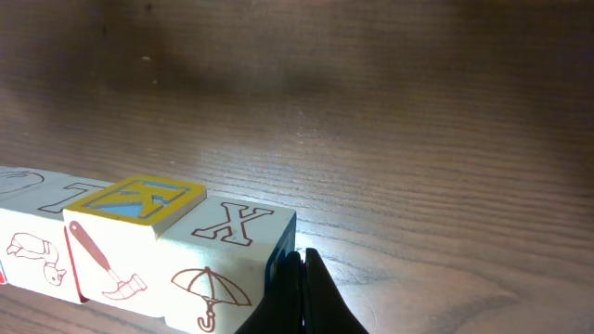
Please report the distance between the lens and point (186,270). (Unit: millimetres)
80 mm
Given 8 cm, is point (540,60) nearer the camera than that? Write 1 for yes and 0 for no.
0
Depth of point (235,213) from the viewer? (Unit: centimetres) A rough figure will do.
10 cm
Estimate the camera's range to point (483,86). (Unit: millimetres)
185 mm
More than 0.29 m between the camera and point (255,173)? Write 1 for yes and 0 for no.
0
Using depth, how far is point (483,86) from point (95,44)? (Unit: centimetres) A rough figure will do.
27 cm
